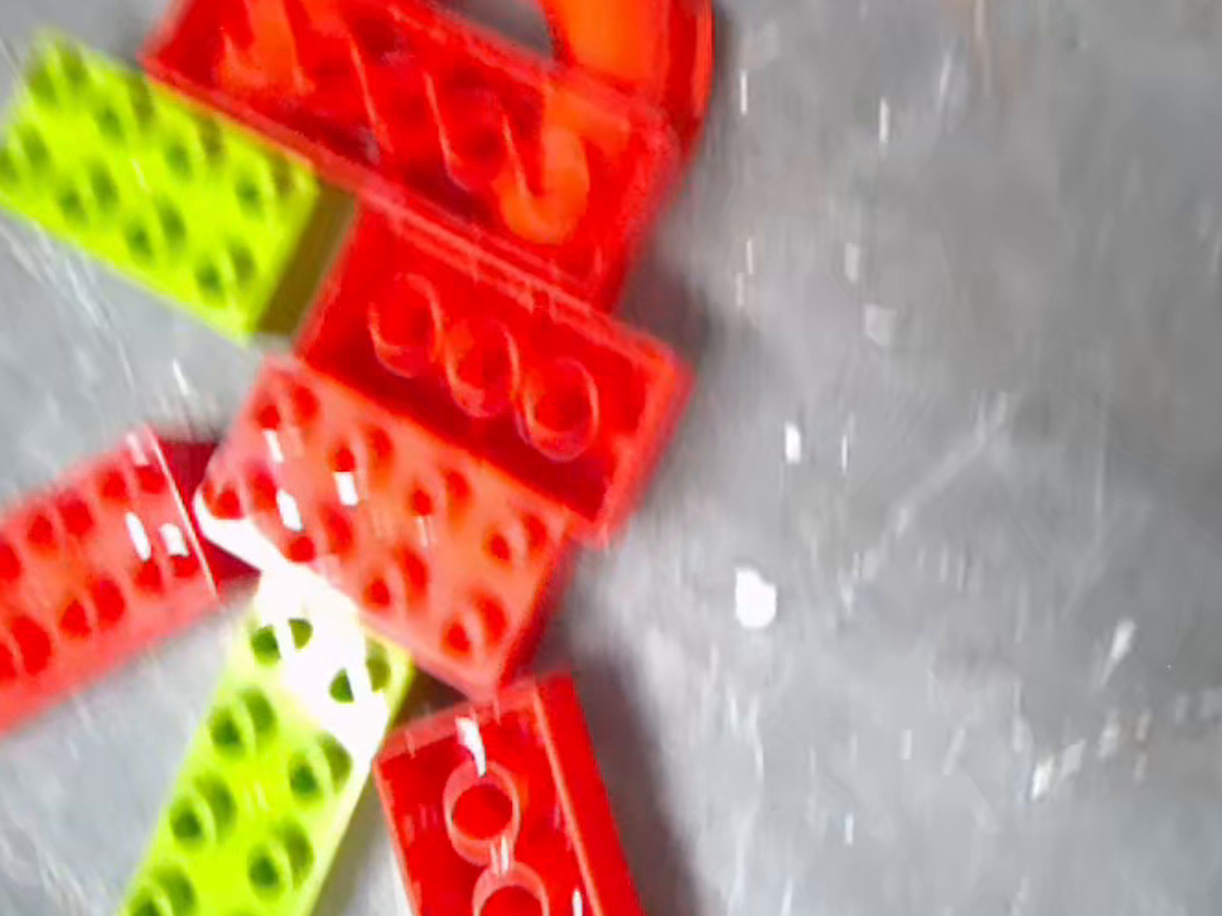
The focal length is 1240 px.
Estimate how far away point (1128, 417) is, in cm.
22.0
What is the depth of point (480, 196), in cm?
22.2
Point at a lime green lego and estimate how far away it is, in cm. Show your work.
Position in the image: (128, 166)
Endpoints: (13, 107), (316, 273)
Apparent size = √((316 − 13)² + (273 − 107)²) = 345 px
Real size ≈ 6.8 cm
Depth = focal length × real size ÷ apparent size = 1240 × 6.8 ÷ 345 = 24.4 cm
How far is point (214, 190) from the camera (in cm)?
23.0
